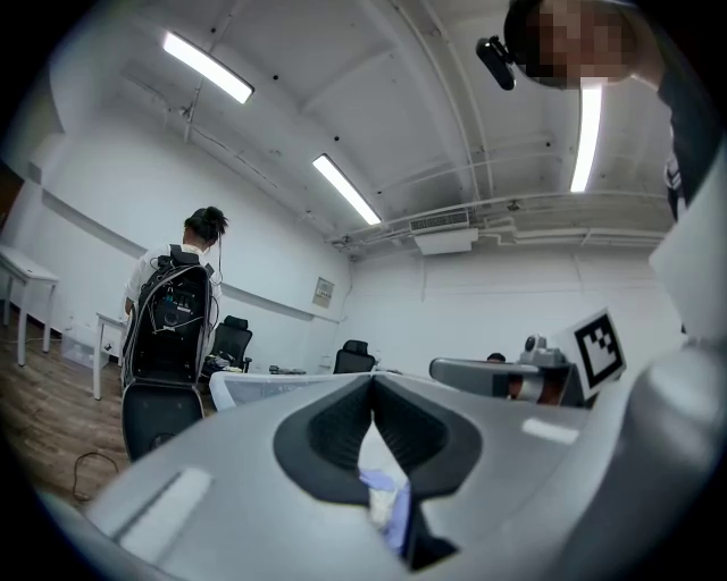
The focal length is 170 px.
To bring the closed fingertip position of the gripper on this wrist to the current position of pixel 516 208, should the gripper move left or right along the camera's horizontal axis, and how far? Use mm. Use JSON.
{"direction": "right", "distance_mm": 1770}

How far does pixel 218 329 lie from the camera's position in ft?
6.136

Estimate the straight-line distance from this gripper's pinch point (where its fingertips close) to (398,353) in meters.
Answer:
3.006

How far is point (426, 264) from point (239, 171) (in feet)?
11.922

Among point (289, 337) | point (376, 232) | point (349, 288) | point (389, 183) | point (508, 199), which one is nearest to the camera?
point (508, 199)

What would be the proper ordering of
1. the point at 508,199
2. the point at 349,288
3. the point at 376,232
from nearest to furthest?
the point at 508,199 → the point at 376,232 → the point at 349,288

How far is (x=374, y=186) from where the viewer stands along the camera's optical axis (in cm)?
249.7

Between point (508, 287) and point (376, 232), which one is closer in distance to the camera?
point (508, 287)

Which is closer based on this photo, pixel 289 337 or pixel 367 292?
pixel 289 337

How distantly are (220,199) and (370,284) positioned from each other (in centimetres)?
312.4

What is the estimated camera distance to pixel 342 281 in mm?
3904

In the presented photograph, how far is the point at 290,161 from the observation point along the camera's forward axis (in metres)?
2.086

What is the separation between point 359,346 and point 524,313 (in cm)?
245.3

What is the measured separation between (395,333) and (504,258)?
7.610ft

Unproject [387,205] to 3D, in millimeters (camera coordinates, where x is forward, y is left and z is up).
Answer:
(2852, -355, 1496)

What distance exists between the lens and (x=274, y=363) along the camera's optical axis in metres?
2.582

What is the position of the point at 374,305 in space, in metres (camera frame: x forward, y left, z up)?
(3.491, -0.131, -0.326)

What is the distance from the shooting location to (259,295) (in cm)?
244.6

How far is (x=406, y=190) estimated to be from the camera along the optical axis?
2472 mm

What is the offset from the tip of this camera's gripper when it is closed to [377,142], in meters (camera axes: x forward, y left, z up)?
(1.684, -0.117, 1.949)

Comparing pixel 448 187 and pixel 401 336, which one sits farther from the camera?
pixel 401 336

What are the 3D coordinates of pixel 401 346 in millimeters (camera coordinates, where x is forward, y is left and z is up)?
(2891, -589, -997)

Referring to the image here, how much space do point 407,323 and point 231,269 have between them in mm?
2973

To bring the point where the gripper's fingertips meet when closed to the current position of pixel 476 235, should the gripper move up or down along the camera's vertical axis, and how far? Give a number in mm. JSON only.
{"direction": "up", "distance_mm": 863}

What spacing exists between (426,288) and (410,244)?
3.537 ft

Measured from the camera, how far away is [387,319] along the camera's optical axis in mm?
3218

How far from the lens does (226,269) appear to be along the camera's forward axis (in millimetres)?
2046
